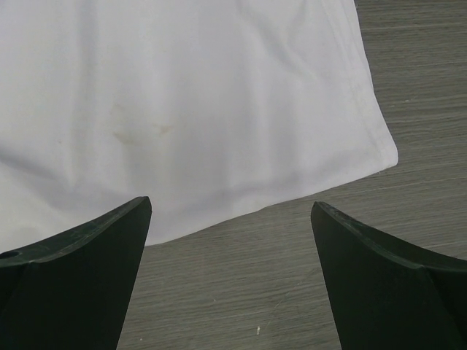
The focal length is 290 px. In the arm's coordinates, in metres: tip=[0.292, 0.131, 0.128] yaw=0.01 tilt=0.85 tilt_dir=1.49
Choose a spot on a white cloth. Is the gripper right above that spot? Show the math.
White cloth: at (222, 109)
Spot straight below the gripper: (219, 190)
Gap right in the image ≈ 0.003 m
Gap up in the image ≈ 0.074 m
Image right, in the arm's axes = (cos(yaw), sin(yaw)) = (cos(0.01), sin(0.01)) = (1.000, 0.010)
Image up, in the arm's axes = (-sin(yaw), cos(yaw)) = (-0.010, 1.000)
Move = gap right * image right + gap up * image up = 0.003 * (1.000, 0.010) + 0.074 * (-0.010, 1.000) = (0.002, 0.074) m
Goal = tip + move = (0.292, 0.131) + (0.002, 0.074) = (0.294, 0.205) m
Length of the move = sqrt(0.002^2 + 0.074^2) = 0.074 m
Lined up (within 0.02 m)? 0.074 >= 0.02, so no
